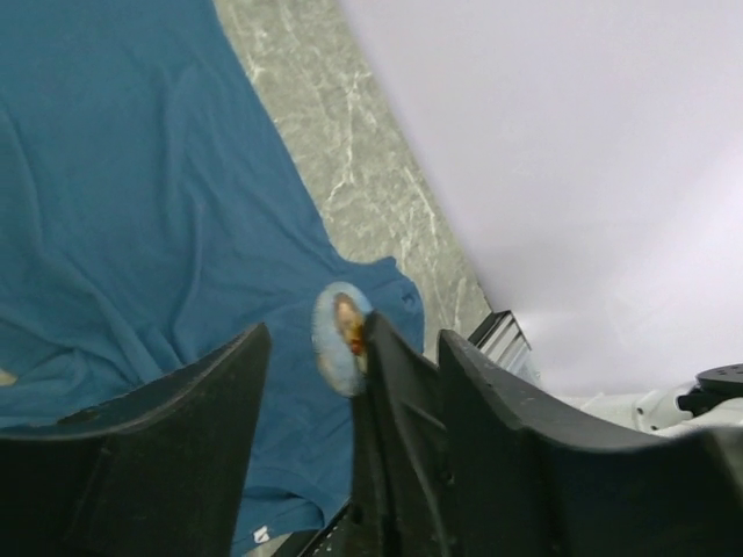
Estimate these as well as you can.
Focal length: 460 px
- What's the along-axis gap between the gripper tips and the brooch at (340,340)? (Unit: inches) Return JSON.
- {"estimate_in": 0.4}
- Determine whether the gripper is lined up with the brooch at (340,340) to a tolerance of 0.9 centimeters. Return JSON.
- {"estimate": false}
